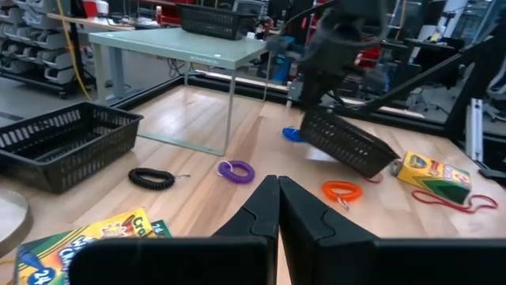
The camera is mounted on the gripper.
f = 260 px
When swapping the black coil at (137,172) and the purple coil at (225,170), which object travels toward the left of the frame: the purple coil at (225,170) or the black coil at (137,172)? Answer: the purple coil
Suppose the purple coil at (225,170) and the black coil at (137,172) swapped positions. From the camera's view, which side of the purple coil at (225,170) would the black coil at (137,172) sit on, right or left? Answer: right
